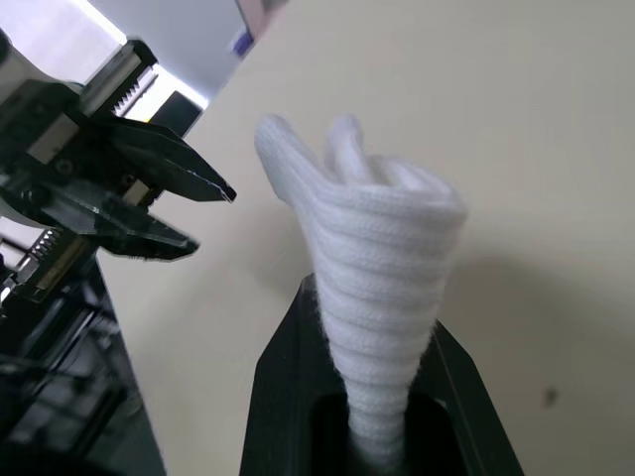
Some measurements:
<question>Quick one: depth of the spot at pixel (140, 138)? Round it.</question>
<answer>16 cm</answer>
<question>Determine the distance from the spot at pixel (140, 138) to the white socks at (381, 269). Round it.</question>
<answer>14 cm</answer>
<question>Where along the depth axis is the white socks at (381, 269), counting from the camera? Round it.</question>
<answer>5 cm</answer>
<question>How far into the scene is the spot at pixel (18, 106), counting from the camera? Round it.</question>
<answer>15 cm</answer>
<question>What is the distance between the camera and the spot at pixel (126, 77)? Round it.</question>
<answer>16 cm</answer>
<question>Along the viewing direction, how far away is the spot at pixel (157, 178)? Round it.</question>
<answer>17 cm</answer>
